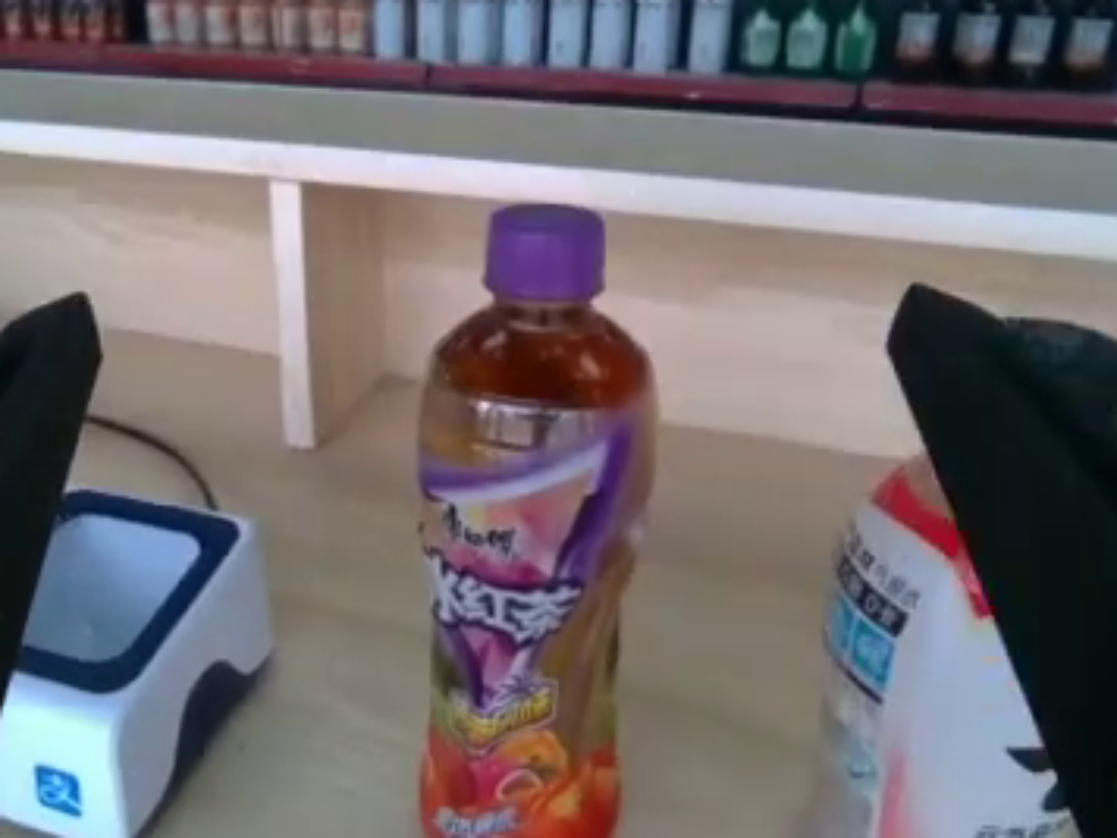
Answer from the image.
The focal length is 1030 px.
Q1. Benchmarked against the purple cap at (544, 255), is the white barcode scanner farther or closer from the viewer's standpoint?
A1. Farther.

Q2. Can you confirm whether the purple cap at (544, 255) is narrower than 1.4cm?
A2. No.

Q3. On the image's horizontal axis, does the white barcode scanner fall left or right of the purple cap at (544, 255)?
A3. Left.

